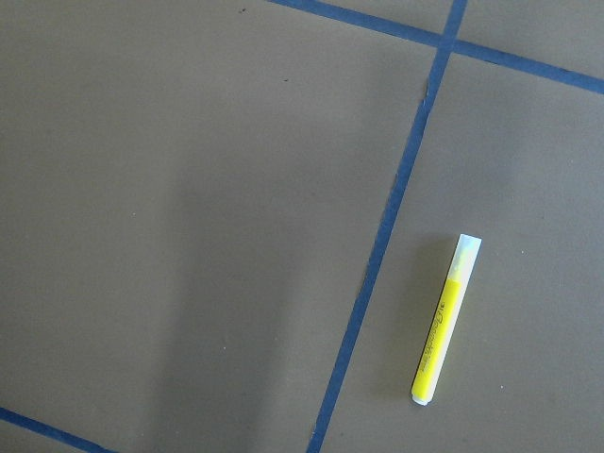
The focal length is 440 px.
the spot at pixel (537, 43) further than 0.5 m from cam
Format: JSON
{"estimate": false}
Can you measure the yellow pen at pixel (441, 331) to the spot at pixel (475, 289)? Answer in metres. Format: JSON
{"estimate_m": 0.042}
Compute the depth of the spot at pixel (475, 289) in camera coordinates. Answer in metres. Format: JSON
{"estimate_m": 0.334}
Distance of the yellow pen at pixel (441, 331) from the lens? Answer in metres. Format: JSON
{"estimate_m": 0.328}
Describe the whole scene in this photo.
A slim yellow cylindrical object with a pale end and some dark lettering lies on a flat grey-brown surface. Blue lines cross the surface, dividing it into large sections. The rest of the surface in view is mostly bare, with soft shadows across it.
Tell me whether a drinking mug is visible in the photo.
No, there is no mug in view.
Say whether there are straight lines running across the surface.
Yes, there are.
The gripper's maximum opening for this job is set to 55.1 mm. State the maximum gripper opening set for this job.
55.1 mm
